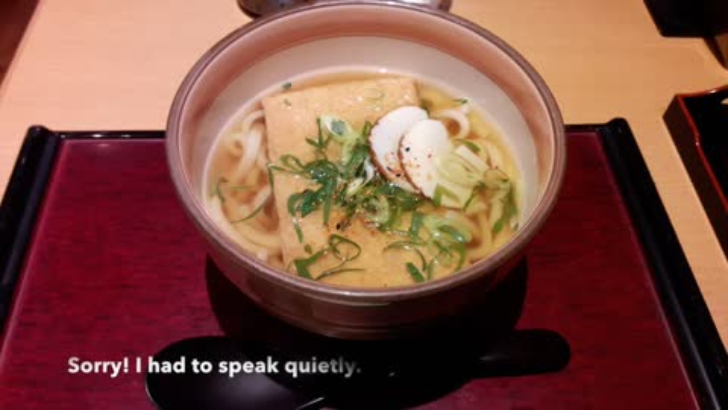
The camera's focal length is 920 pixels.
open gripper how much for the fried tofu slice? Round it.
8 cm
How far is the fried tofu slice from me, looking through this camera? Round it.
44 cm
